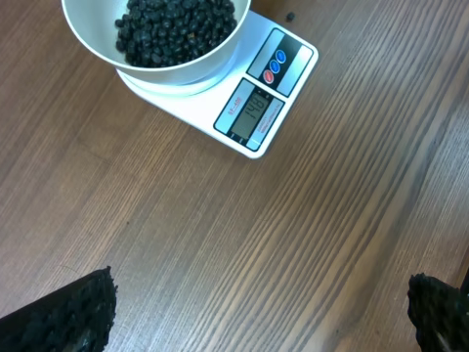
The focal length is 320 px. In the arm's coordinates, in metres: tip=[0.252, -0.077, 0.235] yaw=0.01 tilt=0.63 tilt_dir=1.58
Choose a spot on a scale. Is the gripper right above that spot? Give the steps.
Scale: at (234, 104)
Where the gripper would land: (267, 247)
Offset right in the picture ≈ -0.037 m
Offset up in the picture ≈ 0.154 m
Picture right, in the arm's axes = (cos(yaw), sin(yaw)) = (cos(0.01), sin(0.01)) = (1.000, 0.010)
Picture up, in the arm's axes = (-sin(yaw), cos(yaw)) = (-0.010, 1.000)
Move = offset right × picture right + offset up × picture up = -0.037 × (1.000, 0.010) + 0.154 × (-0.010, 1.000) = (-0.039, 0.154) m
Target = tip + move = (0.252, -0.077) + (-0.039, 0.154) = (0.213, 0.077) m
Length of the move = √((-0.039)² + 0.154²) = 0.159 m
Lined up (within 0.02 m)? 0.159 ≥ 0.02, so no
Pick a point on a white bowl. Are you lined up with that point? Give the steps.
White bowl: at (91, 15)
Where the gripper would land: (267, 247)
Offset right in the picture ≈ -0.169 m
Offset up in the picture ≈ 0.216 m
Picture right, in the arm's axes = (cos(yaw), sin(yaw)) = (cos(0.01), sin(0.01)) = (1.000, 0.010)
Picture up, in the arm's axes = (-sin(yaw), cos(yaw)) = (-0.010, 1.000)
Move = offset right × picture right + offset up × picture up = -0.169 × (1.000, 0.010) + 0.216 × (-0.010, 1.000) = (-0.171, 0.214) m
Target = tip + move = (0.252, -0.077) + (-0.171, 0.214) = (0.081, 0.137) m
Length of the move = √((-0.171)² + 0.214²) = 0.274 m
Lined up (within 0.02 m)? 0.274 ≥ 0.02, so no
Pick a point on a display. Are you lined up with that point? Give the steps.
Display: at (243, 126)
Where the gripper would land: (267, 247)
Offset right in the picture ≈ -0.028 m
Offset up in the picture ≈ 0.130 m
Picture right, in the arm's axes = (cos(yaw), sin(yaw)) = (cos(0.01), sin(0.01)) = (1.000, 0.010)
Picture up, in the arm's axes = (-sin(yaw), cos(yaw)) = (-0.010, 1.000)
Move = offset right × picture right + offset up × picture up = -0.028 × (1.000, 0.010) + 0.130 × (-0.010, 1.000) = (-0.029, 0.130) m
Target = tip + move = (0.252, -0.077) + (-0.029, 0.130) = (0.223, 0.053) m
Length of the move = √((-0.029)² + 0.130²) = 0.133 m
Lined up (within 0.02 m)? 0.133 ≥ 0.02, so no
